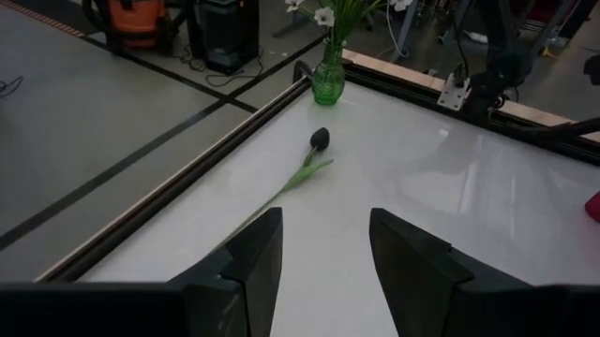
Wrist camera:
Prompt: what length is the green vase
(Unit: mm) Leave out the unit.
Response: 132

Prompt: Width of the green vase please. (Unit: mm) Leave out the unit.
Response: 64

Prompt: Distance of the green vase from the lens? (Unit: mm) Leave out the unit.
Response: 641

